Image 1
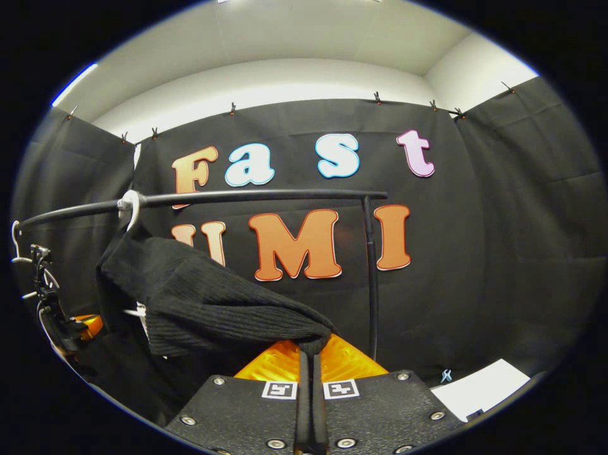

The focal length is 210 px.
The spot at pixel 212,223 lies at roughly 35.6 inches from the camera.
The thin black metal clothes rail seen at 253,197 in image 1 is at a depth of 11.9 inches.
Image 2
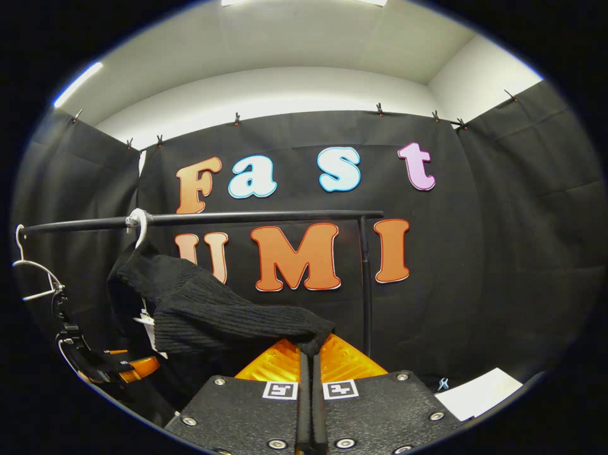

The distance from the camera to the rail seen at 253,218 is 12.7 inches.
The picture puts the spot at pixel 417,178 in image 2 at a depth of 34.9 inches.
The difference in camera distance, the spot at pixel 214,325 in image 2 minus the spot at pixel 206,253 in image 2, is -32.4 inches.
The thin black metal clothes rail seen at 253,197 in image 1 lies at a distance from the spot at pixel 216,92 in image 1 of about 55.1 inches.
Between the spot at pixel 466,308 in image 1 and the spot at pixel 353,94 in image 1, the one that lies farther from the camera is the spot at pixel 353,94 in image 1.
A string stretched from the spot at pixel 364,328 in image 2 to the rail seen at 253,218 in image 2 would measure 14.4 inches.
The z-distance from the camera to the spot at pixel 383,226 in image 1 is 34.2 inches.
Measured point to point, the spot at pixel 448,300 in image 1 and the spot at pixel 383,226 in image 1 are 24.2 inches apart.
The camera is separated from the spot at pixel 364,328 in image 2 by 15.5 inches.
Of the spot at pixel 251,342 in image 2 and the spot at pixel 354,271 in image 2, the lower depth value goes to the spot at pixel 251,342 in image 2.
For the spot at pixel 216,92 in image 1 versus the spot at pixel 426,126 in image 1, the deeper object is the spot at pixel 216,92 in image 1.
